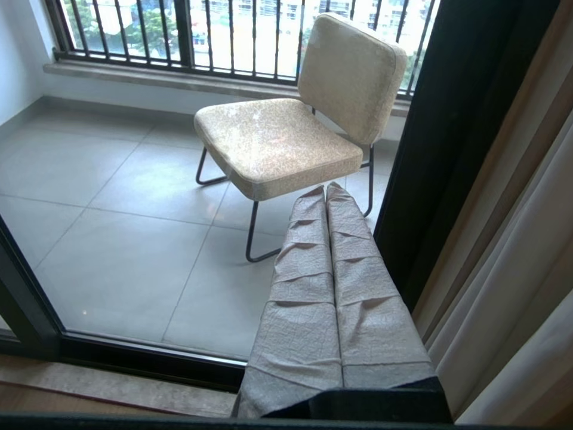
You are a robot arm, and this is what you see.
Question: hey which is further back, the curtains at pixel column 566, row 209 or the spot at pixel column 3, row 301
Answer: The spot at pixel column 3, row 301

